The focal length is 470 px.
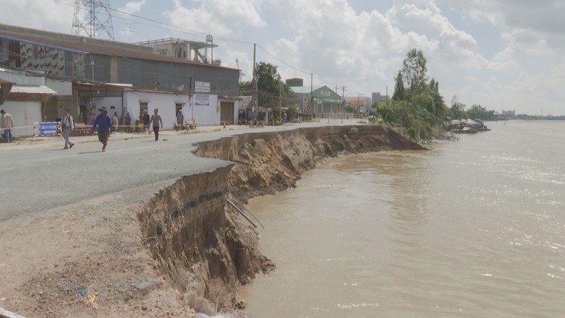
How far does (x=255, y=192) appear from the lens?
18734mm

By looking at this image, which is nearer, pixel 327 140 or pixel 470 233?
pixel 470 233

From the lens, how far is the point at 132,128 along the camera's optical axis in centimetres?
3031

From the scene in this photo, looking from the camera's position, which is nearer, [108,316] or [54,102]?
[108,316]

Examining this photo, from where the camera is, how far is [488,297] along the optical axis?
9.15 m

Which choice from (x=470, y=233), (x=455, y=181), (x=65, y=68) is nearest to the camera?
(x=470, y=233)

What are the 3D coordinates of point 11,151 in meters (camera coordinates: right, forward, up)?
(-9.54, 16.50, 0.27)

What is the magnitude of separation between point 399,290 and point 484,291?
1726 millimetres

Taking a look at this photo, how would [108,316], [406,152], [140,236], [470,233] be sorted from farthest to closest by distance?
1. [406,152]
2. [470,233]
3. [140,236]
4. [108,316]

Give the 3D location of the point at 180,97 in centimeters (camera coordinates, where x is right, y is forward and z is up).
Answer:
(-798, 3678, 486)

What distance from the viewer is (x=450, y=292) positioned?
9.33 m

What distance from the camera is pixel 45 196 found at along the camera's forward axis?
299 inches

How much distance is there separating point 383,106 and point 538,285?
54.5 m

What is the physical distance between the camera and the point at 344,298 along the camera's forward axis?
897 cm

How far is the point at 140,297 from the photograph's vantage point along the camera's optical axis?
178 inches

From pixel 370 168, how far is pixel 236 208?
69.7 feet

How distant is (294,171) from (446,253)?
1401cm

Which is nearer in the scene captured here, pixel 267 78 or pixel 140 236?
pixel 140 236

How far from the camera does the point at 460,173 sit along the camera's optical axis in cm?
2892

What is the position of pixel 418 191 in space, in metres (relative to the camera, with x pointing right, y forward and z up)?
(6.23, 21.52, -1.49)

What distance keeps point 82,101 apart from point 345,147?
20.6 meters

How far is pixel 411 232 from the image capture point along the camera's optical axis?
13781 mm

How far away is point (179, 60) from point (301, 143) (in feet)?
63.6
